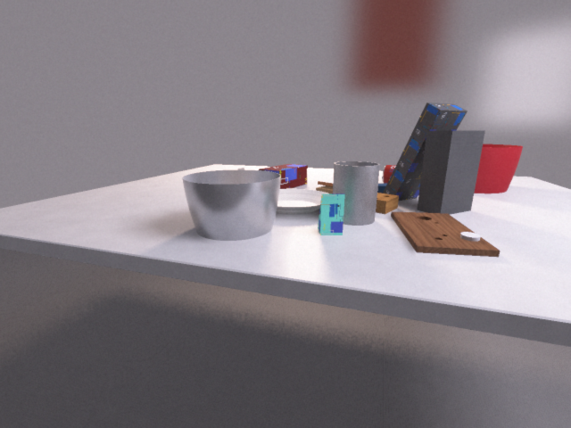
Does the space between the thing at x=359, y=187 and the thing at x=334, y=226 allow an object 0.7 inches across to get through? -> Yes.
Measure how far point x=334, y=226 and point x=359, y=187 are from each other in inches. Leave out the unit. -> 3.9
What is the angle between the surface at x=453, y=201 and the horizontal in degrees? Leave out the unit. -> 90
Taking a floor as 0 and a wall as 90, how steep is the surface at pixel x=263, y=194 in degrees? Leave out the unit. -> 84
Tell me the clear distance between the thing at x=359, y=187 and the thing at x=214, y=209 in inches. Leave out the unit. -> 4.5
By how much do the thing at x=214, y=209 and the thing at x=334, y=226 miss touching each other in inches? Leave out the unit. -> 3.1
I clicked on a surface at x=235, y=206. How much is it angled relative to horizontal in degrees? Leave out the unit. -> 82
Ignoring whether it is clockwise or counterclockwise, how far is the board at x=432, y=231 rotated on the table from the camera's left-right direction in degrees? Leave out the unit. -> 82
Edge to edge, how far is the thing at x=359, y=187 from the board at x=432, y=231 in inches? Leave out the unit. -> 1.6
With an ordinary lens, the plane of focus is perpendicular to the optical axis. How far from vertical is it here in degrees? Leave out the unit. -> 16
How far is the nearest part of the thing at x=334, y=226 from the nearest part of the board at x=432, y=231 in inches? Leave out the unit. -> 4.4
